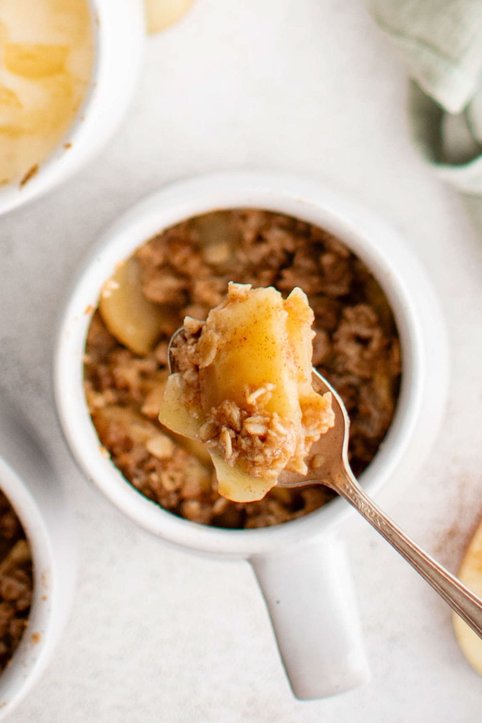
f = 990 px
Taking its longest dimension, the white ceramic mug @ x=303, y=541 measures about 16.4 cm.
The width of the white ceramic mug @ x=303, y=541 is 11.6 cm.
The mug handle @ x=314, y=617 is approximately 2.5 cm in width.
The straight-line distance between the mug handle @ x=314, y=617 and the white ceramic mug @ x=303, y=541 is 2.3 cm.
